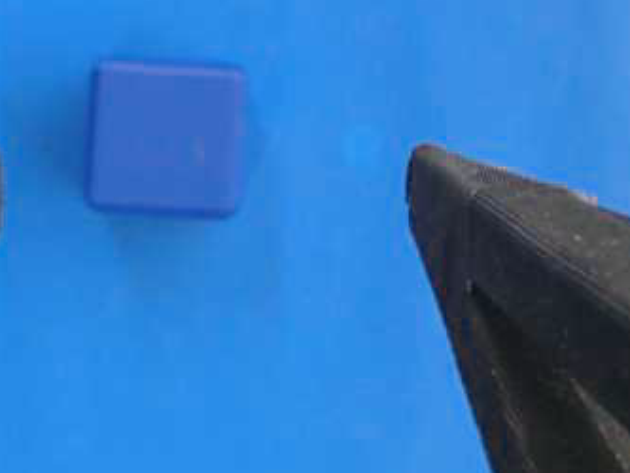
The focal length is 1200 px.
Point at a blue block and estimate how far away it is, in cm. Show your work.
Position in the image: (165, 140)
Opposite edges: (90, 133), (245, 142)
Size in pixels = sqrt((245 - 90)**2 + (142 - 133)**2) = 155 px
Actual size ~ 4.0 cm
Depth = focal length * actual size / size in pixels = 1200 * 4.0 / 155 = 31.0 cm
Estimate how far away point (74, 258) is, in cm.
35.1
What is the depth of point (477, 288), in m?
0.138
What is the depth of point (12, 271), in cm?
35.1
